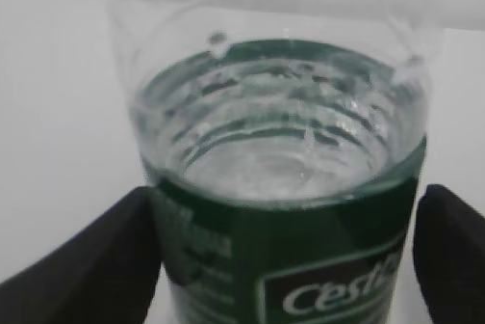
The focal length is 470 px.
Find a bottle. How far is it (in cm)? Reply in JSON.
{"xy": [272, 16], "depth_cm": 34.3}
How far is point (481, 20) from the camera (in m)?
0.332
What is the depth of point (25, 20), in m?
0.328
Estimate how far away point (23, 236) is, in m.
0.175
